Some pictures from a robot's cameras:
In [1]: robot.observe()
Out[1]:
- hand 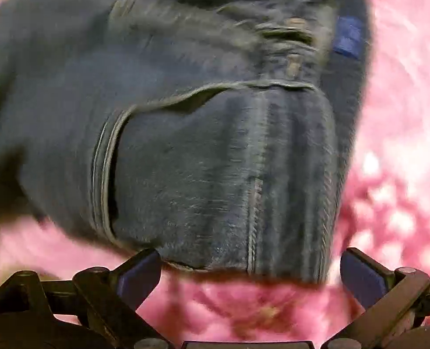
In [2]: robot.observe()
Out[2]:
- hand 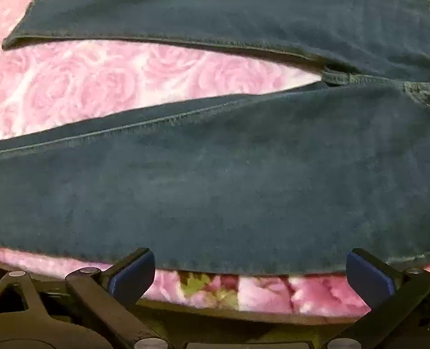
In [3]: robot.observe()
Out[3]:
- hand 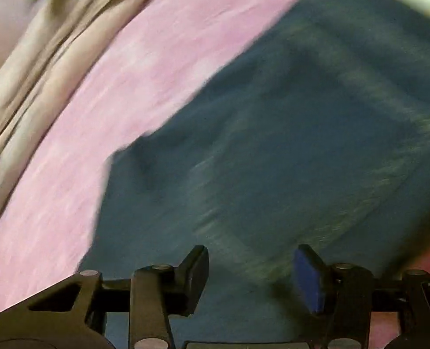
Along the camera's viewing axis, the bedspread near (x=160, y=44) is 18.0 in out.
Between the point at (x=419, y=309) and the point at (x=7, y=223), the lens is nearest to the point at (x=419, y=309).
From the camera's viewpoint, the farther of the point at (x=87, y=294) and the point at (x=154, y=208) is the point at (x=154, y=208).
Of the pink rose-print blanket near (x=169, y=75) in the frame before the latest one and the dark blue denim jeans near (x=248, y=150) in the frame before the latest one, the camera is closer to the dark blue denim jeans.
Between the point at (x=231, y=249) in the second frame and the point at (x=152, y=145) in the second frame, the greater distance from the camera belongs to the point at (x=152, y=145) in the second frame.
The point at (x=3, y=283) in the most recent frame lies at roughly 26.1 in from the camera.
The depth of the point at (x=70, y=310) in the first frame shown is 3.3 in.
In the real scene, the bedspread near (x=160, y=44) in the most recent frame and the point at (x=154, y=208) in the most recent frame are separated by 10.8 in, point to point.
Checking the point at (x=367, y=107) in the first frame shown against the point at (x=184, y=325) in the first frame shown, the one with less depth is the point at (x=184, y=325) in the first frame shown.
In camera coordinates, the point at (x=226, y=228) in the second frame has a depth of 13.6 in.
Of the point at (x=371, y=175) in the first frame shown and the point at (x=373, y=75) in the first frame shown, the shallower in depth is the point at (x=371, y=175) in the first frame shown.
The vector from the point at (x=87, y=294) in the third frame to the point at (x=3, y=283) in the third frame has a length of 31.9 in.
